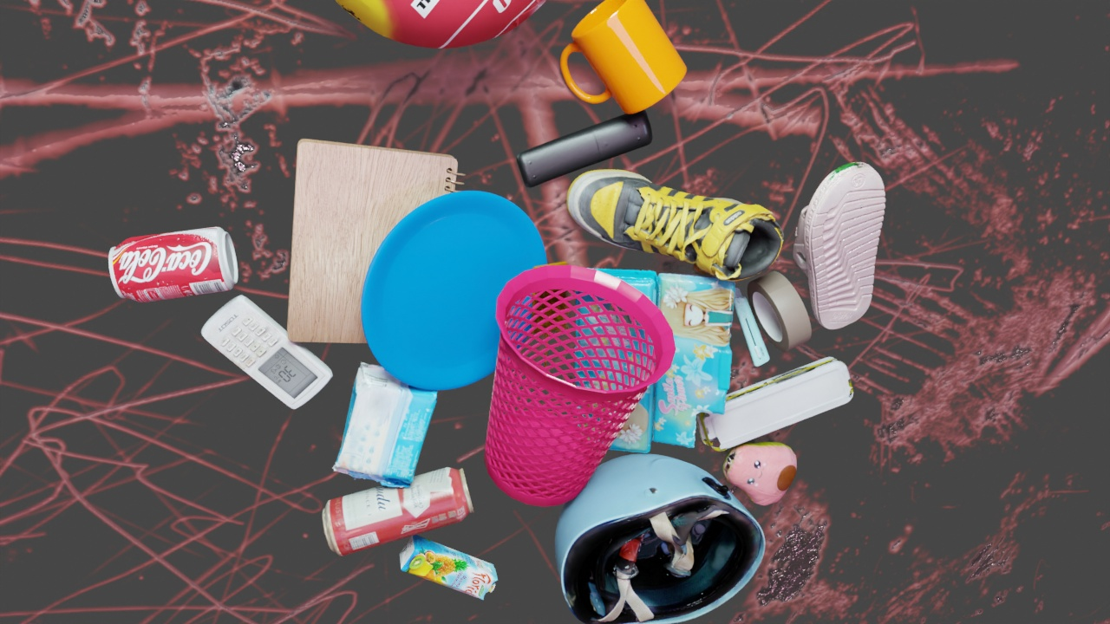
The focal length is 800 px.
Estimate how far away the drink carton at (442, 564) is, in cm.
101.0
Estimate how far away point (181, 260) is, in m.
0.749
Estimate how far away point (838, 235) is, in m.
0.924
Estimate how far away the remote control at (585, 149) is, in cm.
85.9
